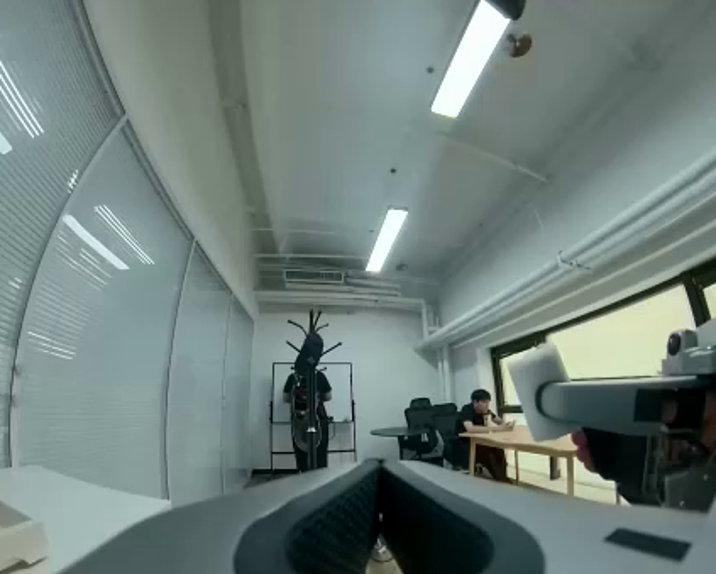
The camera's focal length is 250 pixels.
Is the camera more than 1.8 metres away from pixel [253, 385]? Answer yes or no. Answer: yes
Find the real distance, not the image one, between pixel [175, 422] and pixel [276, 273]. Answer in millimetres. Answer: 2835
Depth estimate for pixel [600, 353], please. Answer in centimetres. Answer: 175.5
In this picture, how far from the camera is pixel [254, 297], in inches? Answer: 139.8
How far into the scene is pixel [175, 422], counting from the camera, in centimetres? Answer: 135.9
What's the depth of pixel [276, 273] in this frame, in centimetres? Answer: 398.0
